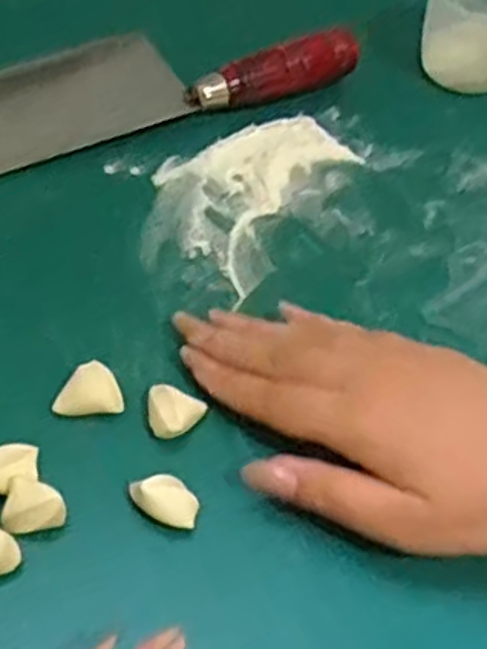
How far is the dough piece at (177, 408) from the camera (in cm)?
38.1
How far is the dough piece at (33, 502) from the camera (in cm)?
35.1
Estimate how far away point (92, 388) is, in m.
0.382
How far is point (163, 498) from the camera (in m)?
0.349
